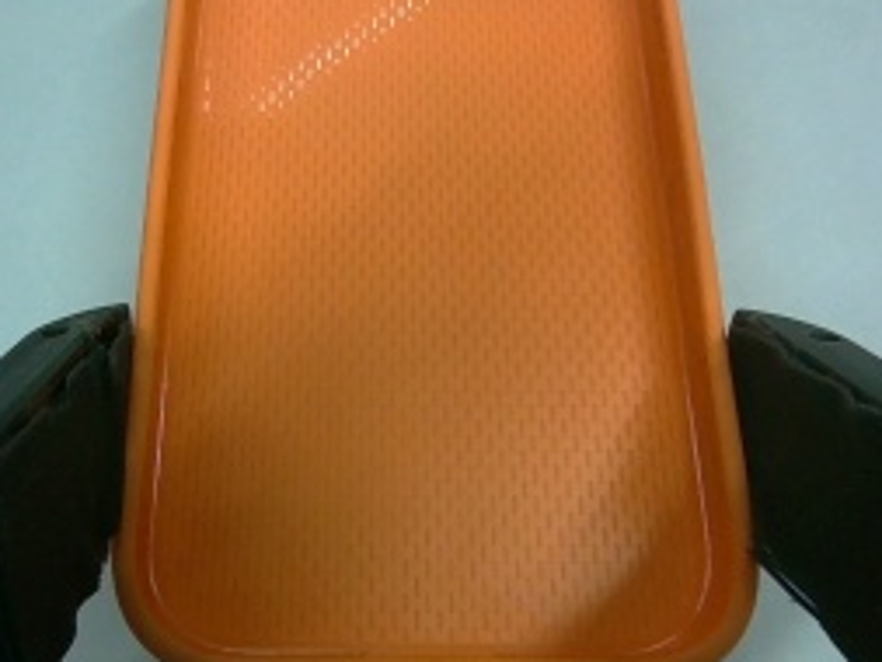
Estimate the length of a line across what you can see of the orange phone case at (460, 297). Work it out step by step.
Real span ≈ 6.9 cm
Opposite edges: (141, 297), (719, 297)
Span in pixels = 719 - 141 = 578 px
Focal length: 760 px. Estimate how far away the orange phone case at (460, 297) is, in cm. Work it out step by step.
Depth = focal length × real span / span in pixels = 760 × 6.9 / 578 = 9.1 cm
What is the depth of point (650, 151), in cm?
10.1
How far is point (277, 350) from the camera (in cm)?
9.5
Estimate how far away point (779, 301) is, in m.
0.138
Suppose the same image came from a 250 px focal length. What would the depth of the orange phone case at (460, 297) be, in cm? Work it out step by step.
Depth = focal length × real span / span in pixels = 250 × 6.9 / 578 = 3.0 cm
